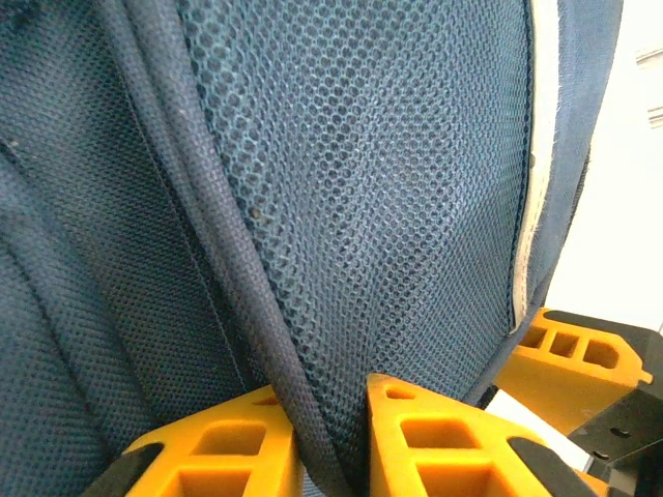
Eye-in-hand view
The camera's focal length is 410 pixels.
- Find out if the spot at 322,224 is farther than 0.05 m from the camera
- Yes.
- which one is more distant the spot at 182,409 or the spot at 230,244
- The spot at 182,409.
- From the camera's point of view, how much farther is the spot at 507,110 than the spot at 321,400 (metres)?
- 0.025 m.
- Estimate how far from the lens the spot at 148,127 is. I need it in metres.
- 0.062 m.
- How far is the spot at 361,440 from me, looking through this camera (metres)?
- 0.076 m.
- Q: distance between the spot at 230,244 and the spot at 148,127 (metres)?
- 0.022 m.
- If I drew a straight line from the spot at 321,400 to the spot at 182,409, how long would it be (metres)?
- 0.040 m.
